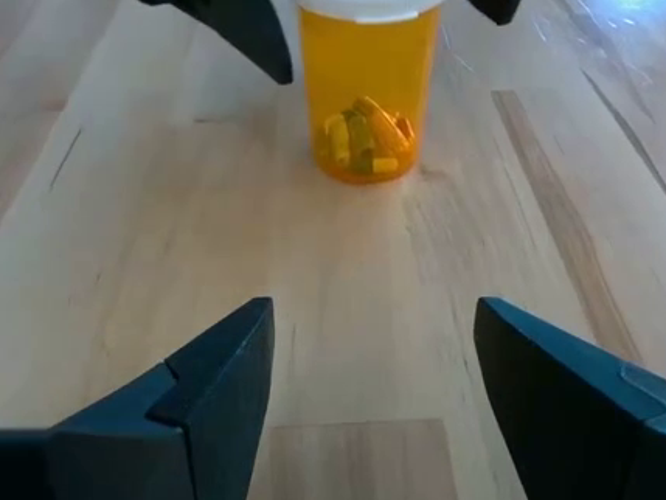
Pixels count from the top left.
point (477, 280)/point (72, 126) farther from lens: point (72, 126)
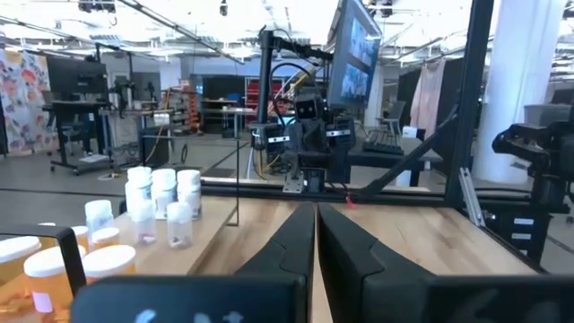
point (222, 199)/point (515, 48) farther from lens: point (515, 48)
